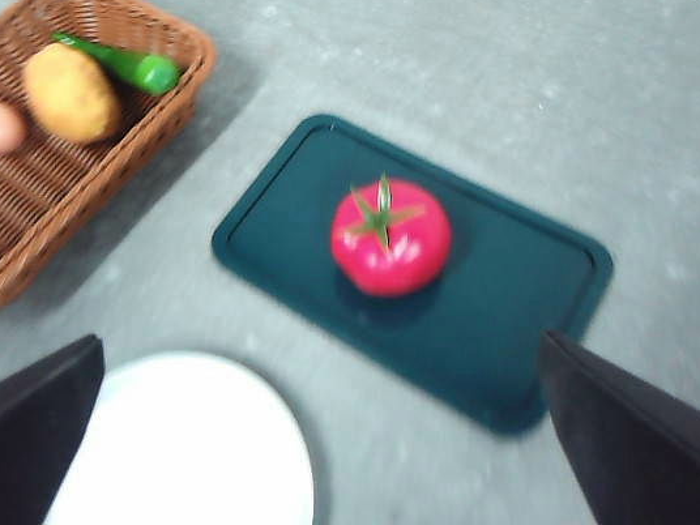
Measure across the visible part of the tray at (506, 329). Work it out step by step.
Real span ≈ 15.8 cm
Opposite edges: (361, 352), (465, 179)
Apparent span = sqrt((465 - 361)^2 + (352 - 179)^2) = 202 px
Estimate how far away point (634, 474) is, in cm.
9.1
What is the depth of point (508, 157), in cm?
47.7
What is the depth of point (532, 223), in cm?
44.3
